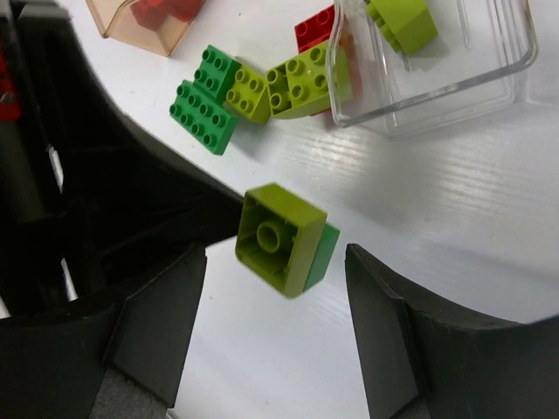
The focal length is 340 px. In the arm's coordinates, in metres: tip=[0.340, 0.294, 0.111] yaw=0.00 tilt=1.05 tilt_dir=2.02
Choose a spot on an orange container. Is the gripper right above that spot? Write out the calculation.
Orange container: at (154, 25)
Going straight down, the gripper lands at: (273, 251)
Offset right in the image ~ -0.177 m
Offset up in the image ~ 0.182 m
Image right, in the arm's axes = (cos(yaw), sin(yaw)) = (cos(0.00), sin(0.00)) = (1.000, 0.000)
Image up, in the arm's axes = (-sin(yaw), cos(yaw)) = (0.000, 1.000)
Move = offset right * image right + offset up * image up = -0.177 * (1.000, 0.000) + 0.182 * (0.000, 1.000) = (-0.177, 0.182) m
Target = tip + move = (0.340, 0.294) + (-0.177, 0.182) = (0.163, 0.476) m
Distance to move = sqrt((-0.177)**2 + 0.182**2) = 0.254 m
Lined up (within 0.02 m)? 0.254 >= 0.02, so no
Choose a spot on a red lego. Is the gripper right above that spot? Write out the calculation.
Red lego: at (313, 30)
Going straight down, the gripper lands at: (273, 251)
Offset right in the image ~ -0.023 m (measured in the arm's xy plane; from this camera angle, the point appears right of the landing spot)
Offset up in the image ~ 0.134 m
Image right, in the arm's axes = (cos(yaw), sin(yaw)) = (cos(0.00), sin(0.00)) = (1.000, 0.000)
Image up, in the arm's axes = (-sin(yaw), cos(yaw)) = (0.000, 1.000)
Move = offset right * image right + offset up * image up = -0.023 * (1.000, 0.000) + 0.134 * (0.000, 1.000) = (-0.023, 0.134) m
Target = tip + move = (0.340, 0.294) + (-0.023, 0.134) = (0.317, 0.428) m
Distance to move = sqrt((-0.023)**2 + 0.134**2) = 0.136 m
Lined up (within 0.02 m)? 0.136 >= 0.02, so no
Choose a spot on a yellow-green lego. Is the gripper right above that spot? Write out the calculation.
Yellow-green lego: at (247, 96)
Going straight down, the gripper lands at: (273, 251)
Offset right in the image ~ -0.080 m
Offset up in the image ~ 0.103 m
Image right, in the arm's axes = (cos(yaw), sin(yaw)) = (cos(0.00), sin(0.00)) = (1.000, 0.000)
Image up, in the arm's axes = (-sin(yaw), cos(yaw)) = (0.000, 1.000)
Move = offset right * image right + offset up * image up = -0.080 * (1.000, 0.000) + 0.103 * (0.000, 1.000) = (-0.080, 0.103) m
Target = tip + move = (0.340, 0.294) + (-0.080, 0.103) = (0.260, 0.397) m
Distance to move = sqrt((-0.080)**2 + 0.103**2) = 0.130 m
Lined up (within 0.02 m)? 0.130 >= 0.02, so no
